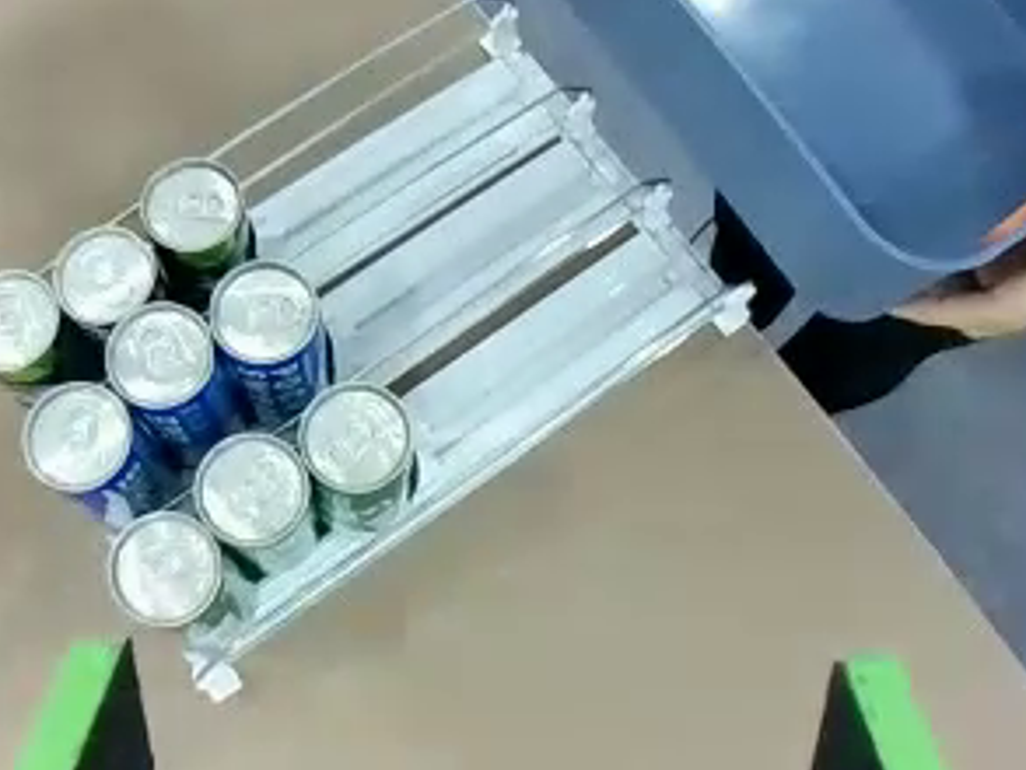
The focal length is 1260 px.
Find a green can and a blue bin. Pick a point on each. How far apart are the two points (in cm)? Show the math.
Green can: pixel (358, 435), depth ≈ 56.8 cm
Blue bin: pixel (870, 8), depth ≈ 56.7 cm
Offset in the image plane ≈ 31.4 cm
Depth offset = 56.8 - 56.7 = 0.1 cm
Distance = √(offset in the image plane² + depth offset²) = √(31.4² + 0.1²) = 31.4 cm
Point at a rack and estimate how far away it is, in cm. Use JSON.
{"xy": [498, 271], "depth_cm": 74.1}
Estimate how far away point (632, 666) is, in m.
0.677
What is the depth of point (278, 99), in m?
0.778
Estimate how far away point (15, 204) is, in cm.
74.9
